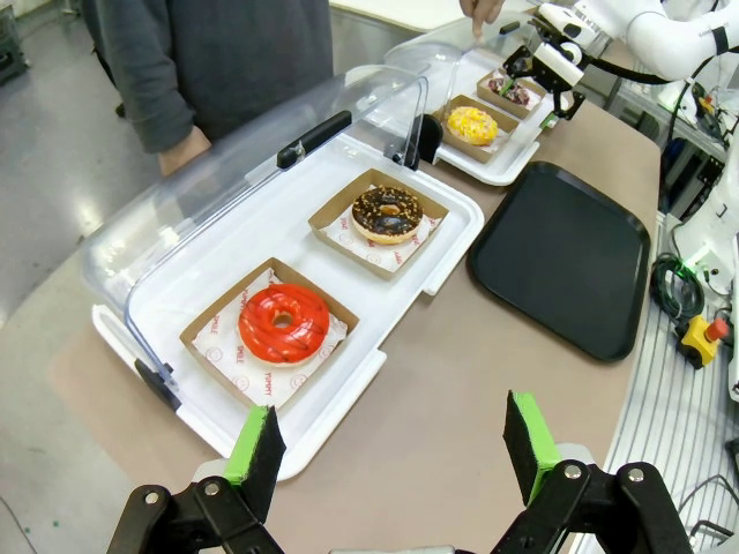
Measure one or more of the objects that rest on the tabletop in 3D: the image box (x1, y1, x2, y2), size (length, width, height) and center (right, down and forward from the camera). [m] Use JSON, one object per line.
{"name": "white display case", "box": [83, 66, 484, 479], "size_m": [0.463, 0.288, 0.212], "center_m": [-0.063, -0.069, 0.430]}

